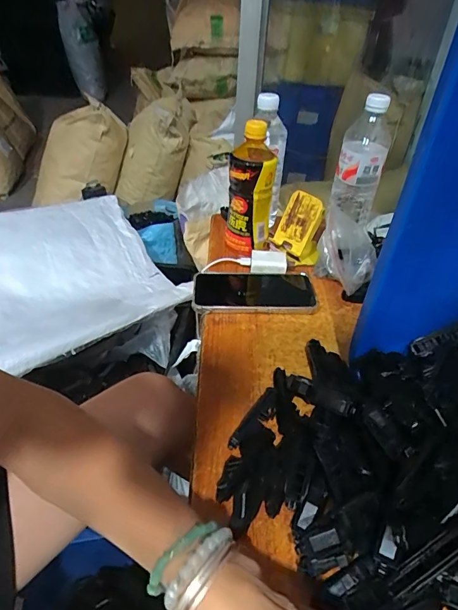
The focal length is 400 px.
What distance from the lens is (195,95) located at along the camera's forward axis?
1896mm

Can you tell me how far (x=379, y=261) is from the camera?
0.445 m

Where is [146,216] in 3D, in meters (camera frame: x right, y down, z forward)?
(-0.238, -0.257, 1.152)

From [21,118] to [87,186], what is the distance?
1.404 metres

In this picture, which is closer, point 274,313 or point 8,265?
point 274,313

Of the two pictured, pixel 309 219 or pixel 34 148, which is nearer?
pixel 309 219

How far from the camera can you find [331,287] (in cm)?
58.7

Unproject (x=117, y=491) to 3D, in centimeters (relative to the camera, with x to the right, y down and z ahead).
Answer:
(-7.5, 12.7, 27.0)

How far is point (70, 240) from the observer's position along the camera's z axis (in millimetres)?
933

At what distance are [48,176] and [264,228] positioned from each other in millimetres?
1102

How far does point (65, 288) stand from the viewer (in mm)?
883

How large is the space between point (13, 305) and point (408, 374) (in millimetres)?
760

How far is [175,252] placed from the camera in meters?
1.146

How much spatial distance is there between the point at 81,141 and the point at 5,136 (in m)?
1.174

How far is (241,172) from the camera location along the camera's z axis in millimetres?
554

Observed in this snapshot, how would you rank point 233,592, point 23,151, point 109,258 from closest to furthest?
point 233,592 < point 109,258 < point 23,151

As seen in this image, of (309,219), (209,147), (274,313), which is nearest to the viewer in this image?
(274,313)

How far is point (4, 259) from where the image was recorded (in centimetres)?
84.7

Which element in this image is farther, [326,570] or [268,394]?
[268,394]

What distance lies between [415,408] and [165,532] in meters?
0.240

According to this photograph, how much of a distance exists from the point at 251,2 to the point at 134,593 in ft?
4.266

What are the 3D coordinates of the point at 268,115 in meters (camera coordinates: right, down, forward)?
(0.059, -0.282, 0.592)

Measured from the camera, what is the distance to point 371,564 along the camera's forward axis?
0.948 feet
